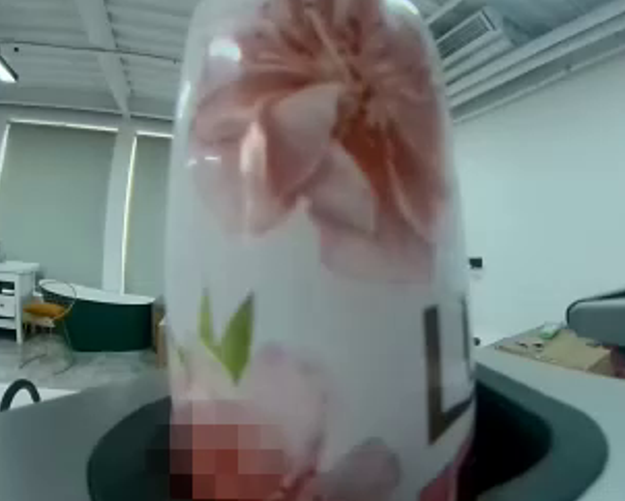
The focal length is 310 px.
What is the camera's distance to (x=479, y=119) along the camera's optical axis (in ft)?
7.967

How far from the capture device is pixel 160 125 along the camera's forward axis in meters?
3.497

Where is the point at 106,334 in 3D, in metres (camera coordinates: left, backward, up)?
(2.017, -2.831, -0.852)

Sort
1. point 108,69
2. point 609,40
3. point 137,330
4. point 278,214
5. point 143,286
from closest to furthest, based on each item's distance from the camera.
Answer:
point 278,214 < point 609,40 < point 108,69 < point 137,330 < point 143,286

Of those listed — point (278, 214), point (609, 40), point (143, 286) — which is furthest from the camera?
point (143, 286)

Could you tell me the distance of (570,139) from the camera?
1.689 meters

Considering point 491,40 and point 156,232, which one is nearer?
point 491,40

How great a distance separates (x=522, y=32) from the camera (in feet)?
5.438

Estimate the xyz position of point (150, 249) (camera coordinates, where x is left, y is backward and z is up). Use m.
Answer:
(1.924, -3.563, -0.018)

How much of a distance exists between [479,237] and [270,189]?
2.845m

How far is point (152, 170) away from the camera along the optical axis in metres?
3.530

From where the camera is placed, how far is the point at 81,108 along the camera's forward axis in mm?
2921

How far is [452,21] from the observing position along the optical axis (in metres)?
1.742

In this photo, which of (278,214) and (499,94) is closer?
(278,214)

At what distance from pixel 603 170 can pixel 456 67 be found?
1340mm

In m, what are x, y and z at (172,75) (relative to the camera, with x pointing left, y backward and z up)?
(1.448, -2.744, 1.705)

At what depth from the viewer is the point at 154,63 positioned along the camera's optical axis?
2489 millimetres

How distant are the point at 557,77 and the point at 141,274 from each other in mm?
4500

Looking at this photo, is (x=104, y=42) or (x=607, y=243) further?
(x=104, y=42)

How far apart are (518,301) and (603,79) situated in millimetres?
1784

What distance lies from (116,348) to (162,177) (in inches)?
78.34

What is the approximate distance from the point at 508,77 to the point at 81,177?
4321 mm

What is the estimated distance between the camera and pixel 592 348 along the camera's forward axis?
1220 mm
